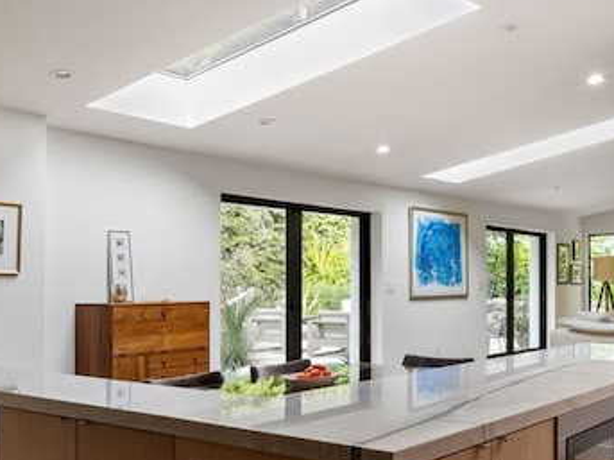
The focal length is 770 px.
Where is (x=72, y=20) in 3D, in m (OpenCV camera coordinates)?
(-1.08, -0.97, 3.70)

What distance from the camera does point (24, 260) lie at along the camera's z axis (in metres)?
4.95

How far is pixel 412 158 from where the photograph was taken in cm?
721

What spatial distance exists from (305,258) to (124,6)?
4315 mm

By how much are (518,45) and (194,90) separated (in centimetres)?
228

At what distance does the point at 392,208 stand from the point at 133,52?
15.8 feet

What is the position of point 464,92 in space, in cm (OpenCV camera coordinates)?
(112, -98, 543)

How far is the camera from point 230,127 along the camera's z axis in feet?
18.7

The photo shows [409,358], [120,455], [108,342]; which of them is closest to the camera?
[120,455]

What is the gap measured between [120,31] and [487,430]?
9.64ft

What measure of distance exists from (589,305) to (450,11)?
951cm

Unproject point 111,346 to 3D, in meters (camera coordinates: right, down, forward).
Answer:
(-1.28, 0.77, 5.21)

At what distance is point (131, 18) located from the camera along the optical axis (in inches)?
147

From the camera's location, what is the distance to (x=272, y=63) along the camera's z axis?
5067 millimetres

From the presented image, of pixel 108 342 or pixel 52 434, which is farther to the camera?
pixel 108 342

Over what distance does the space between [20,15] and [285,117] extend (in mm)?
2264

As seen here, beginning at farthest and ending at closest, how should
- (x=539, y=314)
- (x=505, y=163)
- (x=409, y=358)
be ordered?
1. (x=539, y=314)
2. (x=505, y=163)
3. (x=409, y=358)

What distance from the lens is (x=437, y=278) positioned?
909cm

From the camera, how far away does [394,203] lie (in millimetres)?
8568

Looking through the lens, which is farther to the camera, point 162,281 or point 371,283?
point 371,283

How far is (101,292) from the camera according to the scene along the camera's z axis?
5708 mm

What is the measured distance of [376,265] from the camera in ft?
27.3

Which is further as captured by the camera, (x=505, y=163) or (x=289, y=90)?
(x=505, y=163)
